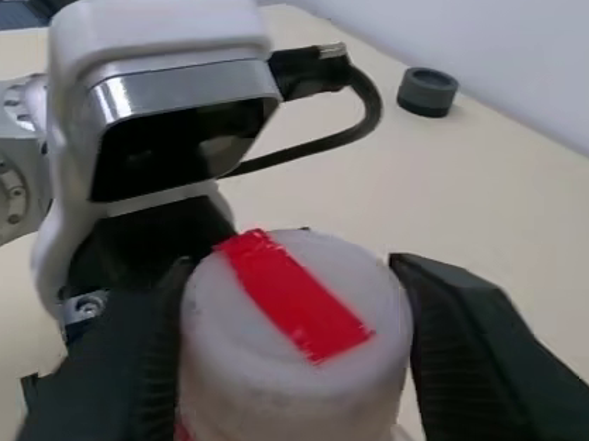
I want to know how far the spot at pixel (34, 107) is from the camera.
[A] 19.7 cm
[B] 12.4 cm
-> A
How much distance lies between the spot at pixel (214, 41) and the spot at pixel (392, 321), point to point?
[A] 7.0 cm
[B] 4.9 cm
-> A
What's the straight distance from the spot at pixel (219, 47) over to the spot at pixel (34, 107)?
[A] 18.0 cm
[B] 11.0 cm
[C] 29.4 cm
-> B
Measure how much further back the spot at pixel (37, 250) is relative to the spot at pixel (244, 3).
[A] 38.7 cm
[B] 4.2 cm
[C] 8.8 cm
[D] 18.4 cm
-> B
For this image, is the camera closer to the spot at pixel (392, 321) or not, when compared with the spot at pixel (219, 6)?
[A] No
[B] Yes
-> B
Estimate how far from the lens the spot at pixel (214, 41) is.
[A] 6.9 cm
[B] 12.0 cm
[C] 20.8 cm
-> B
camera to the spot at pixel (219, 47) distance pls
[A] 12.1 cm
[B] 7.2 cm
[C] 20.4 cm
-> A
